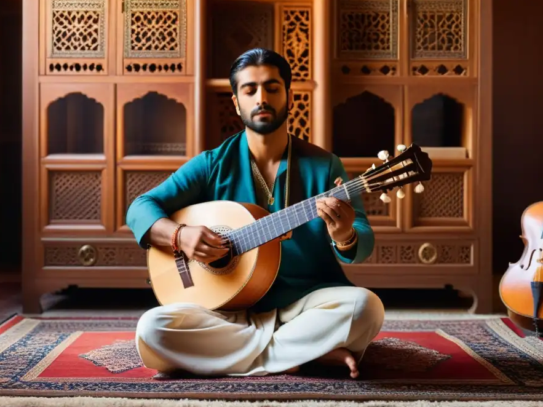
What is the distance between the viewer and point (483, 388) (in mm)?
2213

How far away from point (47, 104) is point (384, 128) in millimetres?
2221

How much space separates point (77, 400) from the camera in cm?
202

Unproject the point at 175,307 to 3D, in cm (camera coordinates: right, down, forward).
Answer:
(-34, 37, 227)

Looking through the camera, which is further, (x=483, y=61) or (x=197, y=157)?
(x=483, y=61)

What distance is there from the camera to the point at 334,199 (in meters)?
2.09

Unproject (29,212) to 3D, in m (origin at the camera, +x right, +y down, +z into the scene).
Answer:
(-1.40, 0.05, 3.66)

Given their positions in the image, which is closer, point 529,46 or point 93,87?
point 93,87

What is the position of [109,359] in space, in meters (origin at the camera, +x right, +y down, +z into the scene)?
(-0.66, 0.64, 2.58)

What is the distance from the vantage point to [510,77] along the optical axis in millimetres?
4532

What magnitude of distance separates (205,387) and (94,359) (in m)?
0.65

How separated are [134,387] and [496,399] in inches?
47.8

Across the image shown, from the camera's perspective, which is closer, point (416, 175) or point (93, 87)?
point (416, 175)

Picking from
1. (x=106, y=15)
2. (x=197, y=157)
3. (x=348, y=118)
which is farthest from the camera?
(x=348, y=118)

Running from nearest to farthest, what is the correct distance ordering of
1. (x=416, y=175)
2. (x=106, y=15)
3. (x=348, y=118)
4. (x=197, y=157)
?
(x=416, y=175) → (x=197, y=157) → (x=106, y=15) → (x=348, y=118)

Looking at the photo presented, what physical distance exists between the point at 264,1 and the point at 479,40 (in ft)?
4.22

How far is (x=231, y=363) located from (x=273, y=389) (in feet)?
0.72

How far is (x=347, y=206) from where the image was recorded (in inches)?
83.0

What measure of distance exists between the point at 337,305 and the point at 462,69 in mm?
2067

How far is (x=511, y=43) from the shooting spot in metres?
4.52

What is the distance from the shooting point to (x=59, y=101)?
428 centimetres

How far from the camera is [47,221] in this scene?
3.68 meters

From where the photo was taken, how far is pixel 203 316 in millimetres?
2287
